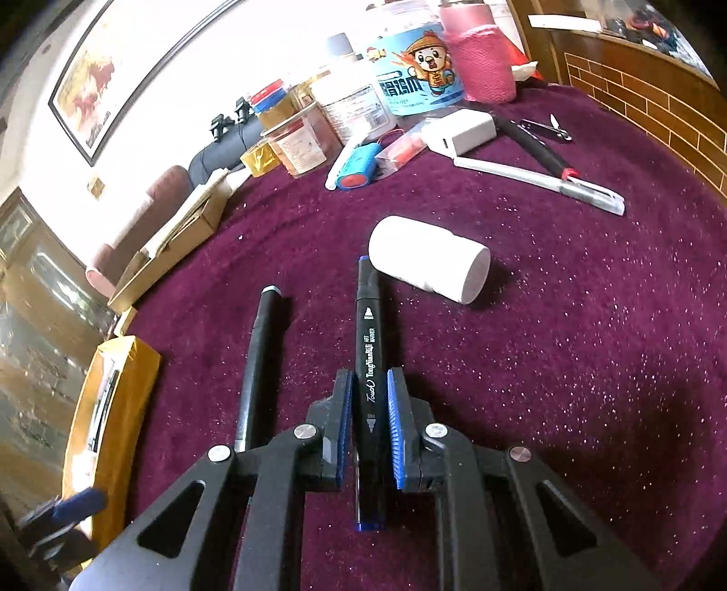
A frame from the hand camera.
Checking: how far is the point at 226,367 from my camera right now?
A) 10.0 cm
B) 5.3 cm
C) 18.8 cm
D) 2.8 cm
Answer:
C) 18.8 cm
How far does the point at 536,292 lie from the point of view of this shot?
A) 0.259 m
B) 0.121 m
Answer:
B) 0.121 m
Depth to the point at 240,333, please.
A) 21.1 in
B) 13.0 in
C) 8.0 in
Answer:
C) 8.0 in
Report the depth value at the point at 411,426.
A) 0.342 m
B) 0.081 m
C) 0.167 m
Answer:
B) 0.081 m
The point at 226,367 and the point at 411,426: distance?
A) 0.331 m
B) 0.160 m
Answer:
B) 0.160 m
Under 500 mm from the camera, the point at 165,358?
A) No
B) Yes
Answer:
B) Yes
